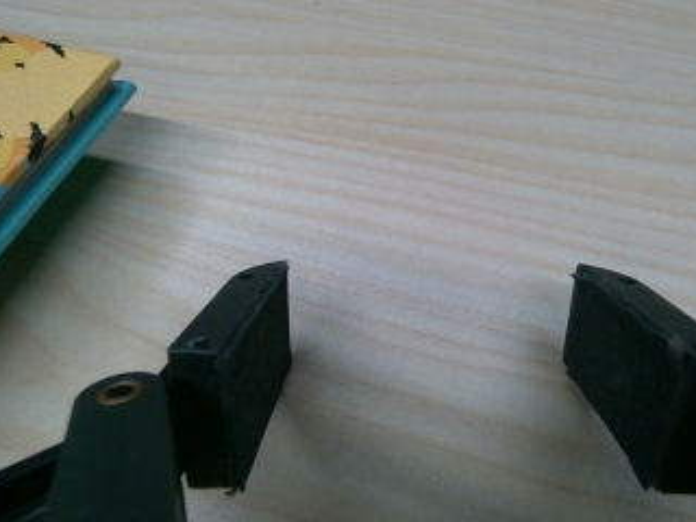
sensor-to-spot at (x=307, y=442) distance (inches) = 3.8
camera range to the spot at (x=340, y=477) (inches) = 3.7
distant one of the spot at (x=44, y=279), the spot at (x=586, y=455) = spot at (x=44, y=279)
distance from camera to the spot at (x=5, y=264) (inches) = 4.9
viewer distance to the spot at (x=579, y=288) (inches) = 3.2
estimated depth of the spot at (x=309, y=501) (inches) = 3.6
